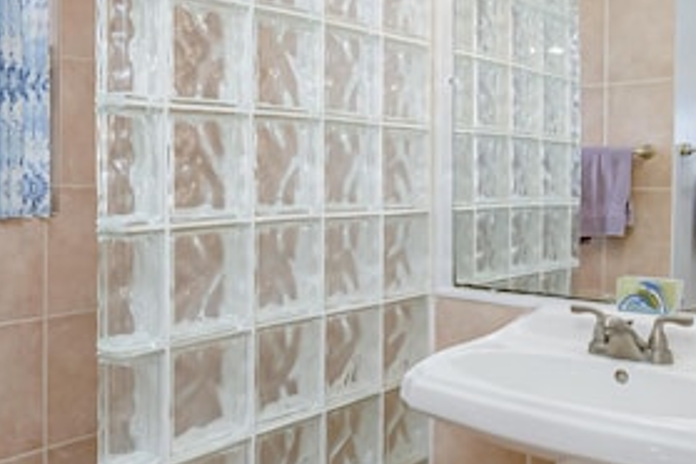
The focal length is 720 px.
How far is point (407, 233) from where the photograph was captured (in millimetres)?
1807

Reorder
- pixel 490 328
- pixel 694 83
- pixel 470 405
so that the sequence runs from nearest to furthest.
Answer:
pixel 470 405
pixel 694 83
pixel 490 328

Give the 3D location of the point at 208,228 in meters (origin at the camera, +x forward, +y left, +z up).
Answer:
(1.29, 0.26, 0.01)

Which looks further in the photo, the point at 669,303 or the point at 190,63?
the point at 669,303

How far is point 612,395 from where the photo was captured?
1.43 meters

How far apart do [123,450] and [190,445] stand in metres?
0.13

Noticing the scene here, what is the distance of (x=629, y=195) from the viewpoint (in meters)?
1.58

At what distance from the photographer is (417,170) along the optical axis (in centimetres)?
181

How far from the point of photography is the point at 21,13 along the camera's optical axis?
2.14m

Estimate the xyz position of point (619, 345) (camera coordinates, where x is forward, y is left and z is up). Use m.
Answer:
(1.45, -0.51, -0.21)

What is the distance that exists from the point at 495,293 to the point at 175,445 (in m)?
0.85

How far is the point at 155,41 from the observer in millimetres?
1157

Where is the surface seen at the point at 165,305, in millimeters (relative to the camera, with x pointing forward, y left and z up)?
(1218, 313, -121)

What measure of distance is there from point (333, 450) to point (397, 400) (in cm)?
24

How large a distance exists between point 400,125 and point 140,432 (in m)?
0.91

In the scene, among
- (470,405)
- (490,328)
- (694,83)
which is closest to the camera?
(470,405)

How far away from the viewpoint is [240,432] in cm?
139

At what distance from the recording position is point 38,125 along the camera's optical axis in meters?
2.20

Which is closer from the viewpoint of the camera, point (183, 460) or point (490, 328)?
point (183, 460)

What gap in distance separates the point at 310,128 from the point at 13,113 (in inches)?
45.8

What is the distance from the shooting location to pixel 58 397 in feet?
7.77

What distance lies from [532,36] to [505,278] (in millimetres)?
581

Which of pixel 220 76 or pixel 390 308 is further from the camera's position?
pixel 390 308
